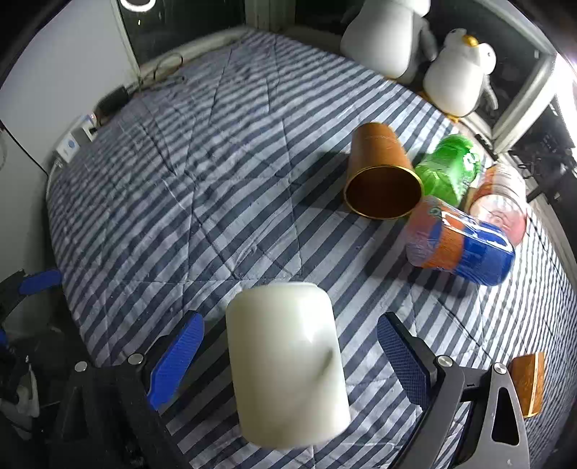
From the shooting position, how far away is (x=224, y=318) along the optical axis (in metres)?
0.176

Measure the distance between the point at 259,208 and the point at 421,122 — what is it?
0.304 m

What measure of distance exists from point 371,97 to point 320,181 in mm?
214

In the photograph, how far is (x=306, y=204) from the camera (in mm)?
214

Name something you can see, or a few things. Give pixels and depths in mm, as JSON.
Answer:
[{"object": "orange-and-blue bottle", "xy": [460, 249], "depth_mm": 145}, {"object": "cream-white cup", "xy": [287, 364], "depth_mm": 105}, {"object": "brown cup", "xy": [381, 173], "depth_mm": 192}, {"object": "green bottle", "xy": [449, 168], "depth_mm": 166}]

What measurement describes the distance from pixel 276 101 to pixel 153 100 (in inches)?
9.41

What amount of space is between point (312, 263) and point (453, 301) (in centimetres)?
16.0

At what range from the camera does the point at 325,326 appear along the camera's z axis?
0.401 feet

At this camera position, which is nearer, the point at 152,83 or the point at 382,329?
the point at 382,329

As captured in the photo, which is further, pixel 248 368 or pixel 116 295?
pixel 116 295

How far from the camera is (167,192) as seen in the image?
0.213 m

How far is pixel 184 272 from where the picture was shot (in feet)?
0.613

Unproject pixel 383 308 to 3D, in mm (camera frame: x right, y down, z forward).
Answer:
(85, 54, 182)

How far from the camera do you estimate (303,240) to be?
0.201 m

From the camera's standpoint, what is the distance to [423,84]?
1.000 feet

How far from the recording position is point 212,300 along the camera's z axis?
17.9cm

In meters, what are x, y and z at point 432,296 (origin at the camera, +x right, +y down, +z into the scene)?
(0.143, 0.047, 0.187)

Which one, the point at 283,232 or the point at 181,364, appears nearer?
the point at 181,364
